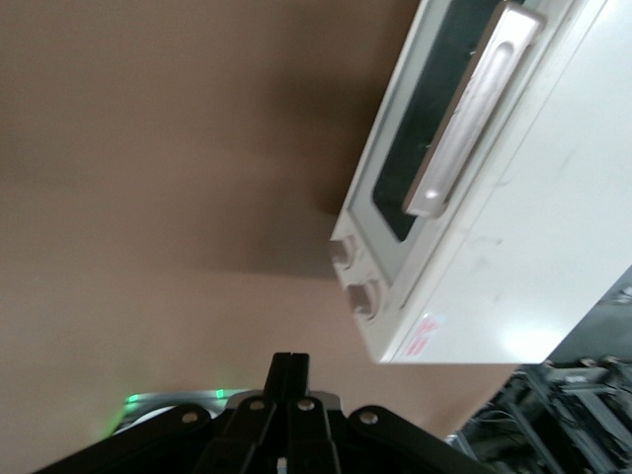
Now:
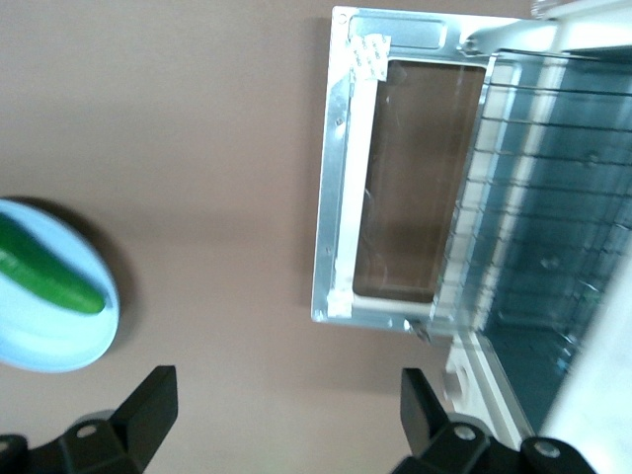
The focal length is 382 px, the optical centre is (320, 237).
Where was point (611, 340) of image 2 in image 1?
[496, 169]
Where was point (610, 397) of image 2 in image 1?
[483, 222]
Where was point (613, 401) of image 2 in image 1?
[484, 225]
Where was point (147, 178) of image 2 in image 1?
out of view
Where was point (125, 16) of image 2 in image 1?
out of view
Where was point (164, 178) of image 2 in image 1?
out of view
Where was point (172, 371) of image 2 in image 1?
on the gripper
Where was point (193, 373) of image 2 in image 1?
[45, 256]
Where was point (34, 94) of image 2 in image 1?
out of view
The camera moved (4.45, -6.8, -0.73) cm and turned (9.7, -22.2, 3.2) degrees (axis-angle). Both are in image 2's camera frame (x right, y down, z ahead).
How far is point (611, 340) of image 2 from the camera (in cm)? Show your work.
Same point in image 1: (496, 169)
Lens distortion: small
Corrected for the turn = (496, 169) rotated by (-9.7, 22.2, -3.2) degrees = (717, 207)
Disparity in y = 207 - 340 = -133 px
Pixels from centre = 207 - 237 = -30 px
Depth = (focal length * move down - pixels from centre * move ahead) / disparity = (382 * (-6.8) - (-30) * (-0.73)) / (-133) = (-2597.6 - 21.9) / (-133) = -2619.5 / (-133) = 19.7 cm
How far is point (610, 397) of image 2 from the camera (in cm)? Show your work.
Same point in image 1: (483, 222)
Lens distortion: small
Corrected for the turn = (483, 222) rotated by (-9.7, 22.2, -3.2) degrees = (709, 276)
Disparity in y = 276 - 397 = -121 px
Pixels from centre = 276 - 237 = 39 px
Depth = (focal length * move down - pixels from centre * move ahead) / disparity = (382 * (-6.8) - 39 * (-0.73)) / (-121) = (-2597.6 - (-28.47)) / (-121) = -2569.13 / (-121) = 21.2 cm
